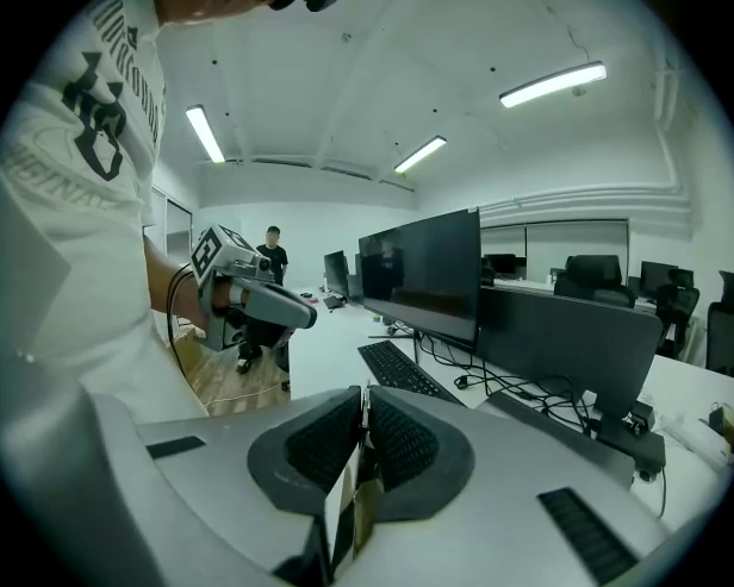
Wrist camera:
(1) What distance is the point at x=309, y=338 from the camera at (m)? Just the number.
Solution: 0.85
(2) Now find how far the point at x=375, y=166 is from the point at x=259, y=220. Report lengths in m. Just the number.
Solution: 2.86
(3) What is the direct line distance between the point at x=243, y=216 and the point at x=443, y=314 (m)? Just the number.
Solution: 3.99
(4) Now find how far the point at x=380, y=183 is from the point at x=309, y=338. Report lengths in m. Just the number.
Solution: 4.56
